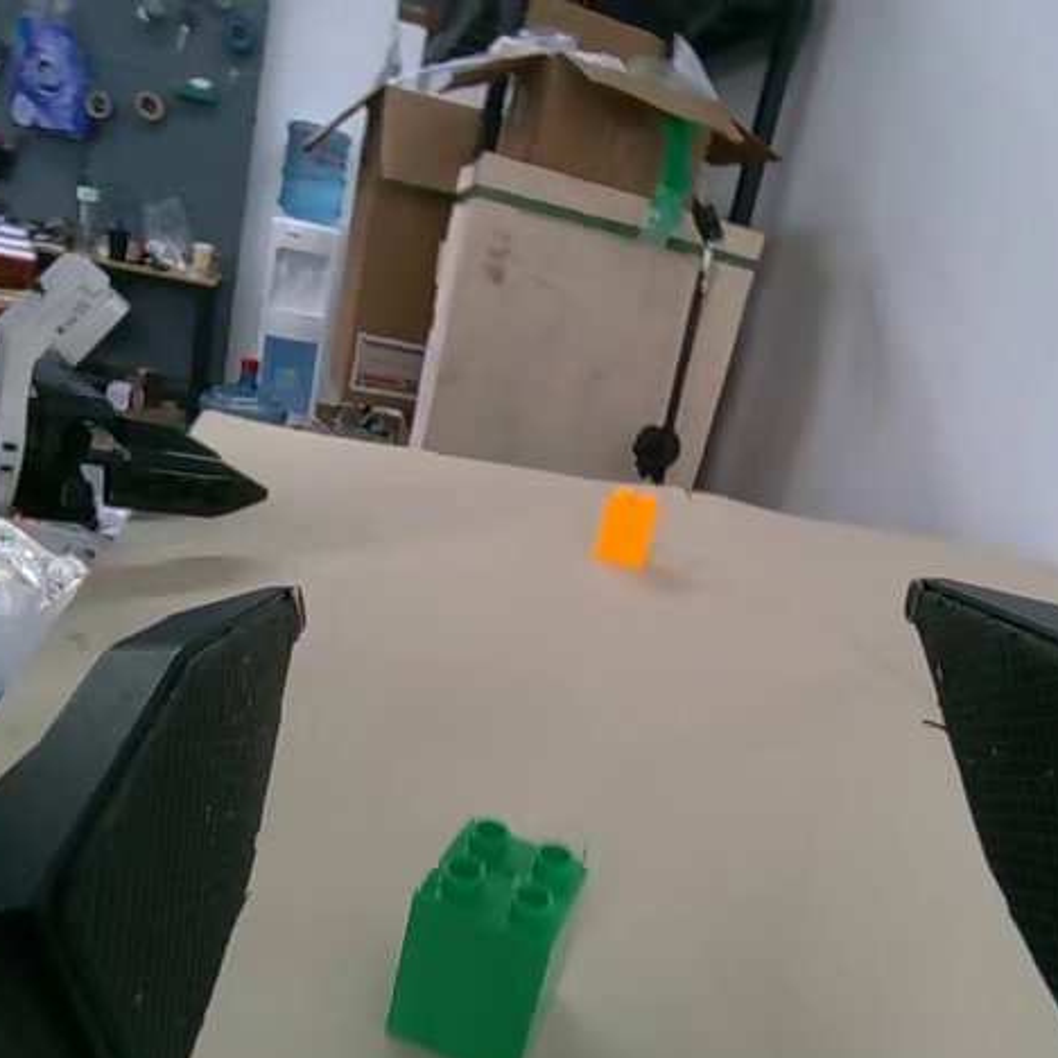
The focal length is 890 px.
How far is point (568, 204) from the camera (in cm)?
122.9
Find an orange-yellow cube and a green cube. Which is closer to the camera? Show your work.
Orange-yellow cube: pixel (627, 525), depth ≈ 55.3 cm
Green cube: pixel (491, 952), depth ≈ 18.4 cm
Compare the depths: 18.4 < 55.3
Closer to the camera: green cube
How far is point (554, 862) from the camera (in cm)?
20.7
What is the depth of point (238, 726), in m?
0.09
